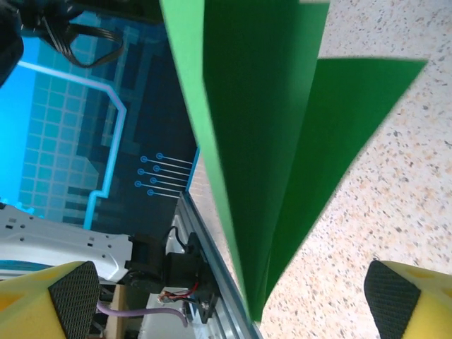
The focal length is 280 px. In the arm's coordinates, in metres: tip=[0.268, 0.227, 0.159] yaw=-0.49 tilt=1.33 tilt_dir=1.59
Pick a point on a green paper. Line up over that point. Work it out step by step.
Green paper: at (261, 106)
Going straight down, the gripper lands: right of the picture
Offset right in the picture ~ 0.047 m (as if seen from straight overhead; perspective puts the point's pixel left of the landing spot)
Offset up in the picture ~ 0.031 m
Picture right, in the arm's axes = (cos(yaw), sin(yaw)) = (cos(-0.49), sin(-0.49)) = (0.882, -0.471)
Picture up, in the arm's axes = (-sin(yaw), cos(yaw)) = (0.471, 0.882)
Move = offset right * picture right + offset up * picture up = 0.047 * (0.882, -0.471) + 0.031 * (0.471, 0.882) = (0.056, 0.005) m
Goal = tip + move = (0.268, 0.227) + (0.056, 0.005) = (0.324, 0.232) m
Distance to move = sqrt(0.056**2 + 0.005**2) = 0.056 m
Already lined up (within 0.02 m)? 0.056 >= 0.02, so no
